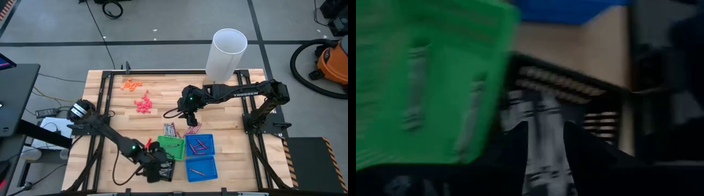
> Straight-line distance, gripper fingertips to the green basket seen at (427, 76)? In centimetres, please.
13.4cm.
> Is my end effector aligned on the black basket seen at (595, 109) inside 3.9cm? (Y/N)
N.
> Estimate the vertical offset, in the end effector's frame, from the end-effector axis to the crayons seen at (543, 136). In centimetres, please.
Down 3.9cm.
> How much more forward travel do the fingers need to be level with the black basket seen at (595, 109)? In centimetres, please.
7.0cm.
